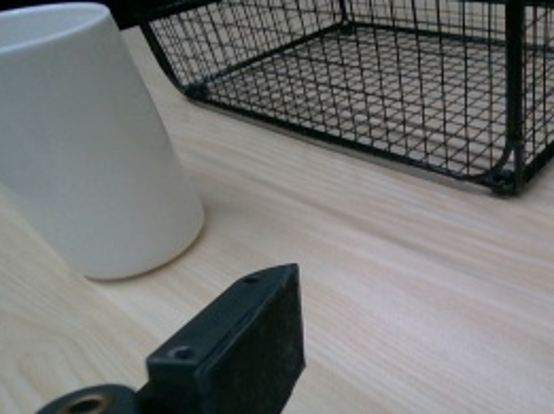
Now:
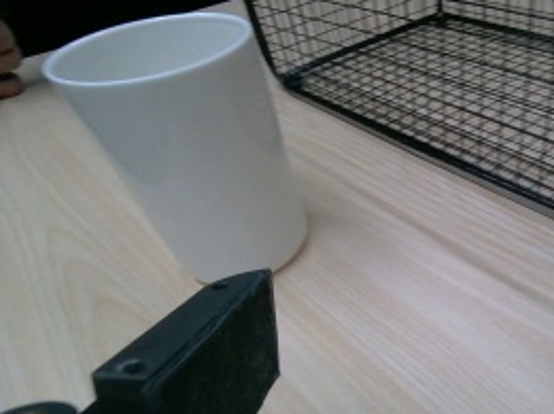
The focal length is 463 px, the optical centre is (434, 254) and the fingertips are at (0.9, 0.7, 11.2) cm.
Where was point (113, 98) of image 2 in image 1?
out of view
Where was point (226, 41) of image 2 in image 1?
[75, 22]
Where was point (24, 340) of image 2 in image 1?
out of view
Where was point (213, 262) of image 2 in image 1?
[106, 259]
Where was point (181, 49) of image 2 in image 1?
[28, 34]
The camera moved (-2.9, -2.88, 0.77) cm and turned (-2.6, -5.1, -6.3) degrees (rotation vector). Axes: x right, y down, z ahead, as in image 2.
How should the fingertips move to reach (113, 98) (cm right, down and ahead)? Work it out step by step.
Same point in image 1: out of view, so can't triangulate
Estimated depth ≈ 15.0 cm
Right of the camera = (x - centre x) · depth / focal length = (113 - 434) · 15.0 / 463 = -10.4 cm
Down from the camera = (y - centre y) · depth / focal length = (98 - 254) · 15.0 / 463 = -5.1 cm
From the fingertips = (right, down, depth) - fingertips = (-10.4, -5.1, 15.0) - (0.9, 0.7, 11.2) = (-11.3, -5.8, 3.8) cm
Between the fingers? no
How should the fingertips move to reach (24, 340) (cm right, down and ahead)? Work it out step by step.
Same point in image 1: out of view, so can't triangulate
Estimated depth ≈ 20.7 cm
Right of the camera ≈ -18.5 cm
Down from the camera ≈ 3.9 cm
From the fingertips = (right, down, depth) - fingertips = (-18.5, 3.9, 20.7) - (0.9, 0.7, 11.2) = (-19.4, 3.2, 9.5) cm
Between the fingers? no
